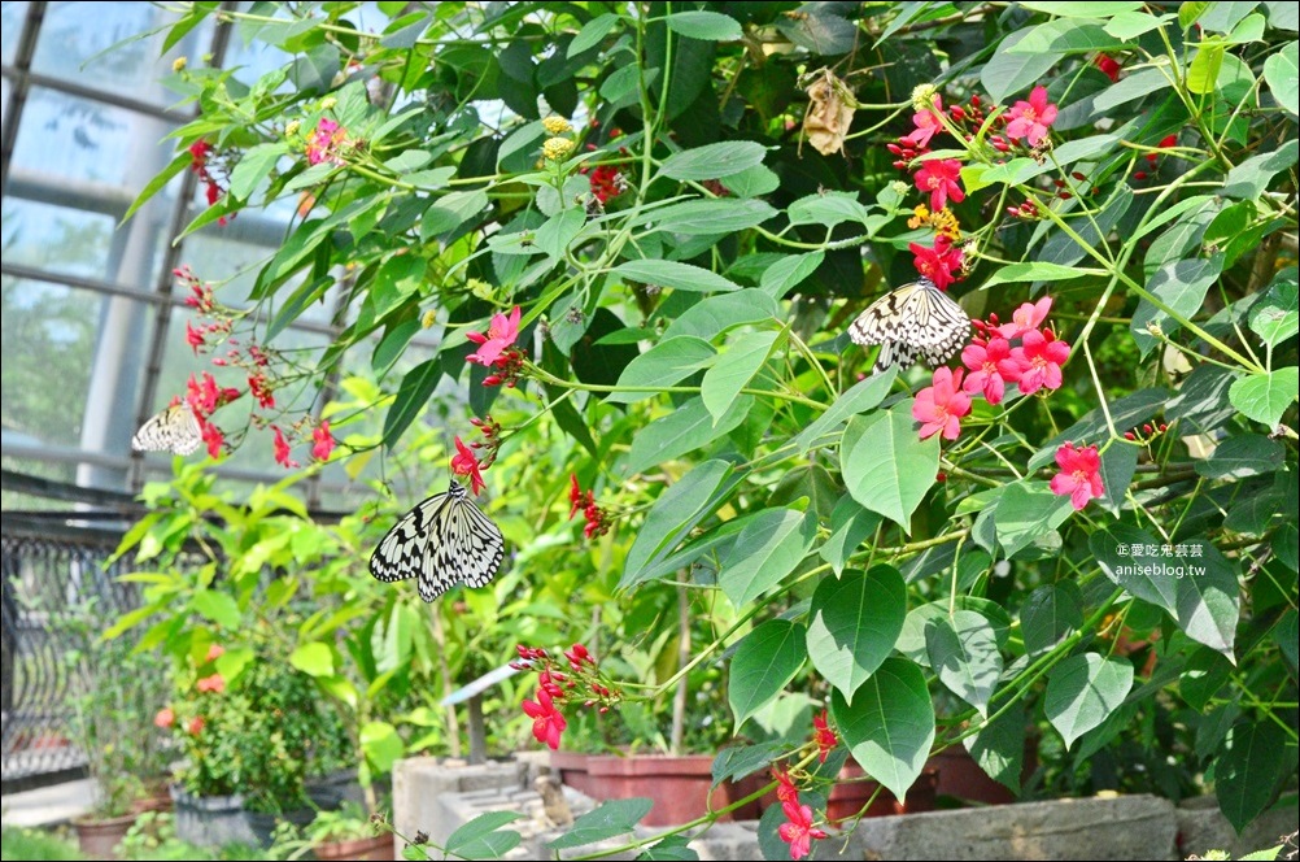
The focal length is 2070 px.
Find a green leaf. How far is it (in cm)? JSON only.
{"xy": [1174, 582], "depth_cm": 102.7}
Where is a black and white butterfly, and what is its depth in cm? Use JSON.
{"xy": [441, 545], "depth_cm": 129.3}
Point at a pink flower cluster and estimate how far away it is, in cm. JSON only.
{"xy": [994, 369], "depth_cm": 99.5}
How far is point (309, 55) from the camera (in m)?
1.430
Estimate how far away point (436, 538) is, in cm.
129.7
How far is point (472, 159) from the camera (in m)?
1.375
